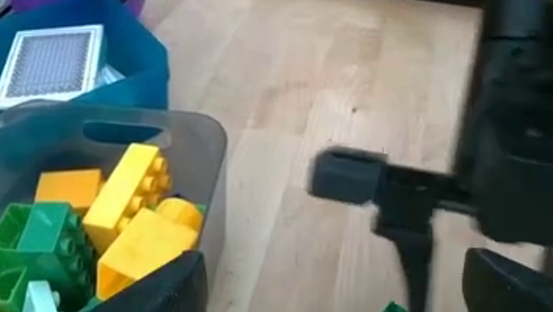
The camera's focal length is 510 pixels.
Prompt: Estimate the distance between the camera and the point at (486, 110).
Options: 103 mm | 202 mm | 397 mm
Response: 202 mm

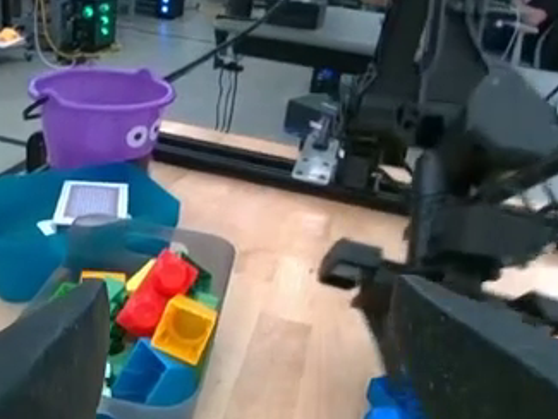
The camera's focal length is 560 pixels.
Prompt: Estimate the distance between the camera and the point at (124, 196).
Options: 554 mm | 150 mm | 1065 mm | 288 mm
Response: 554 mm

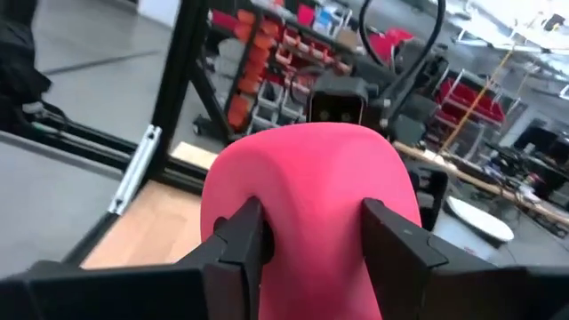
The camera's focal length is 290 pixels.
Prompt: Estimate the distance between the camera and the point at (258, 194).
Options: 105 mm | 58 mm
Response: 105 mm

